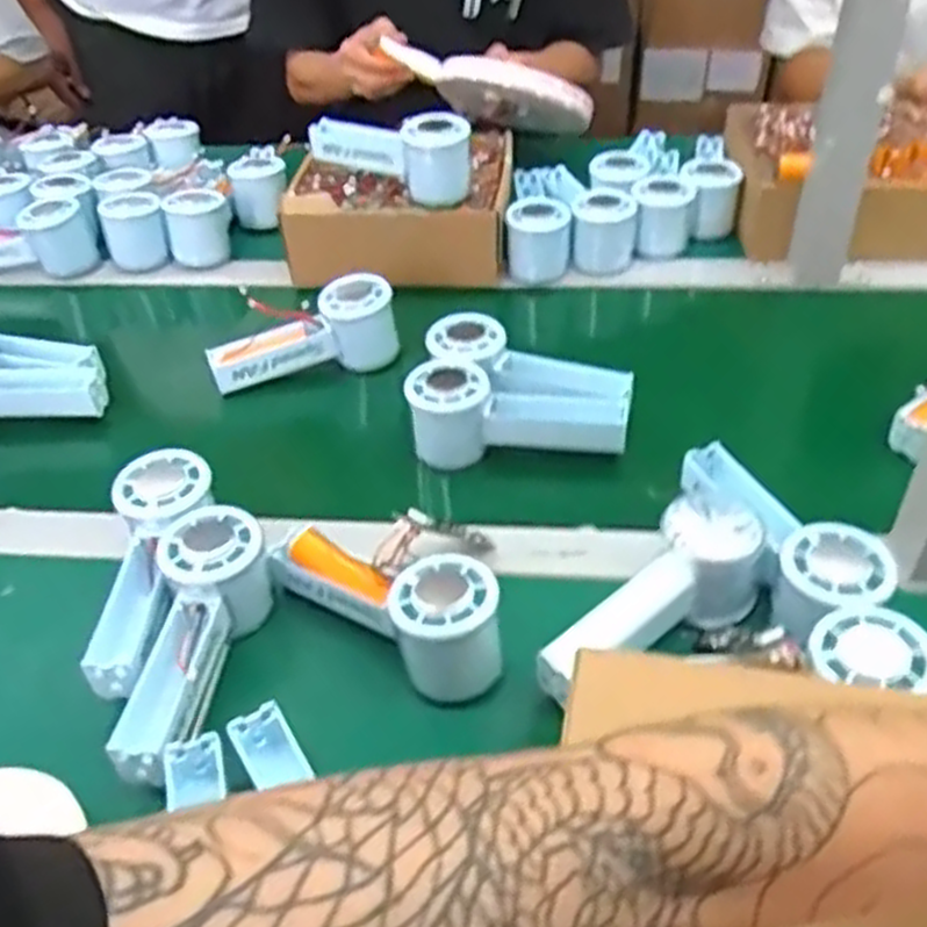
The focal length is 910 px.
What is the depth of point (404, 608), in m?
0.484
